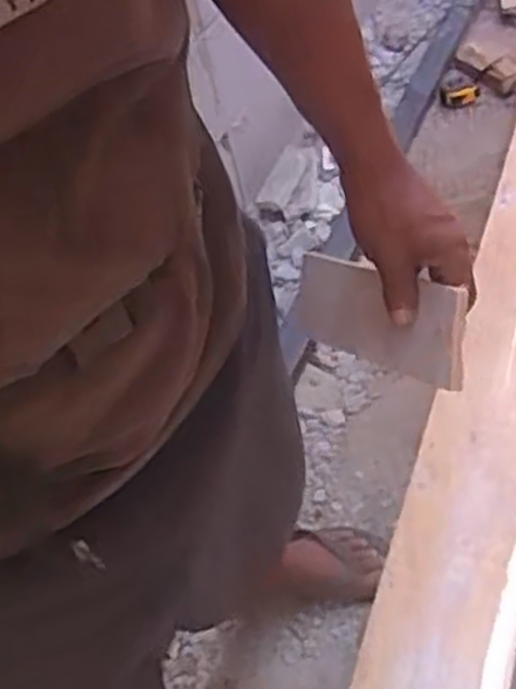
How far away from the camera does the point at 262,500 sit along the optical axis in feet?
2.515

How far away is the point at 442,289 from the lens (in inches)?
23.43

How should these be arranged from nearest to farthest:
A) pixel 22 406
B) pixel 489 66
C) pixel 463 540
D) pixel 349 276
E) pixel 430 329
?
pixel 22 406, pixel 430 329, pixel 349 276, pixel 463 540, pixel 489 66

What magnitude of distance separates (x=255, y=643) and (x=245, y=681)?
4.8cm

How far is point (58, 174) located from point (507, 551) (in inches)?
36.55

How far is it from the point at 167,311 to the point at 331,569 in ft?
2.787

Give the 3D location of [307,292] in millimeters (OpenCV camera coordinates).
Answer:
(39, -42, 705)

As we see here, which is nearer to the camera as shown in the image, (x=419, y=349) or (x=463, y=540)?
(x=419, y=349)

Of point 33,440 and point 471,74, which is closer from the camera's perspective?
point 33,440

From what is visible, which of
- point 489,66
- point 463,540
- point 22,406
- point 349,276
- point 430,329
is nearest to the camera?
point 22,406

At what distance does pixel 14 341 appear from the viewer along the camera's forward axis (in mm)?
370

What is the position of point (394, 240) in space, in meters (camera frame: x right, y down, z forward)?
(0.089, -0.067, 0.569)

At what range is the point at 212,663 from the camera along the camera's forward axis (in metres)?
1.199

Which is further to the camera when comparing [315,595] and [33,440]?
[315,595]

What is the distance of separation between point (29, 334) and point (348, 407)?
1078mm

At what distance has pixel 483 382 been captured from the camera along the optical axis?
130.4 cm

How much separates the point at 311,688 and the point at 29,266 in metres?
0.924

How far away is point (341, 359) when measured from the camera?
4.830 feet

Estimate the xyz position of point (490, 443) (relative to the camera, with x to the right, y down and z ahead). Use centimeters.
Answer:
(32.5, 13.7, 123.7)

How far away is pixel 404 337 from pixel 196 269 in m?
0.205

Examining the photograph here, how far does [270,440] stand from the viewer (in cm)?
73.2

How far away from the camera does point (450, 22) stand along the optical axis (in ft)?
7.001

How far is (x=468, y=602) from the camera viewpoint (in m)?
1.081
